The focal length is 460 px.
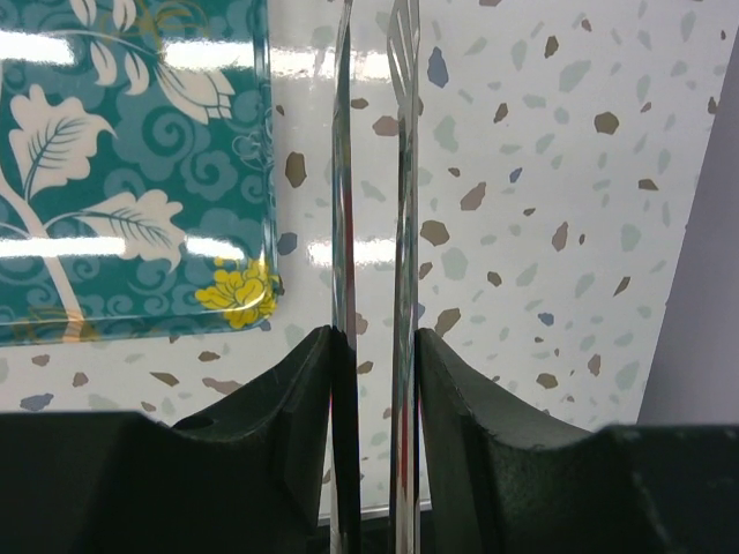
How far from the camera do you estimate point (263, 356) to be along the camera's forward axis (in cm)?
30.5

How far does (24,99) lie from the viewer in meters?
0.226

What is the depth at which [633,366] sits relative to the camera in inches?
14.88

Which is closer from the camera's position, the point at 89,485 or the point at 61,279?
the point at 89,485

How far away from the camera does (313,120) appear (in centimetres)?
26.3

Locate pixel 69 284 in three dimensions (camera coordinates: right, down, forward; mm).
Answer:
(-179, 0, 260)

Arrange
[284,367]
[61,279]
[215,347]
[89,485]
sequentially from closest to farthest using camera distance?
1. [89,485]
2. [284,367]
3. [61,279]
4. [215,347]

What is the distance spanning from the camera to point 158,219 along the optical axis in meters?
0.259

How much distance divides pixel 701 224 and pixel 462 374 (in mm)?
339

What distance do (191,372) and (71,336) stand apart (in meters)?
0.072

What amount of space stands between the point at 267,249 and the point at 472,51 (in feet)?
0.562

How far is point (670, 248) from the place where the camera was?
346mm

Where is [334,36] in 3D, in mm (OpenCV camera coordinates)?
(-25, -137, 250)

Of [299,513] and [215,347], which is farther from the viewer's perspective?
[215,347]

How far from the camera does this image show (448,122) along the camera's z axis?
0.917 feet

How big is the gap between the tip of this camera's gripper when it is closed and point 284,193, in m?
0.153

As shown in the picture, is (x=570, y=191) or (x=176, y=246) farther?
(x=570, y=191)

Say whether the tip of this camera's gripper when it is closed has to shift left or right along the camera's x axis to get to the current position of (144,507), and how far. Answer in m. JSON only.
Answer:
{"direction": "left", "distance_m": 0.017}

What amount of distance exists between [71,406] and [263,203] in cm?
18.2

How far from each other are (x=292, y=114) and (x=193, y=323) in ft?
0.452

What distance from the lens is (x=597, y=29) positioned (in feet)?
0.914

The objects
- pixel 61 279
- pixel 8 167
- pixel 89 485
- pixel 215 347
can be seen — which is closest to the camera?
pixel 89 485

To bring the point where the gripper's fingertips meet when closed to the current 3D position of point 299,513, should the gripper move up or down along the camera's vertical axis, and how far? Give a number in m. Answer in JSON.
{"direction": "down", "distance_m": 0.025}

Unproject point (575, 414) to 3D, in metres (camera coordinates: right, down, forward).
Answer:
(0.167, 0.111, 0.383)

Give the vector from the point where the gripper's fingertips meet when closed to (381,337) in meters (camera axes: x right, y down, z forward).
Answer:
(0.004, 0.020, 0.170)

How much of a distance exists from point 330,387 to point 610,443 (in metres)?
0.111

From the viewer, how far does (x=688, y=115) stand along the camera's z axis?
31.1 centimetres
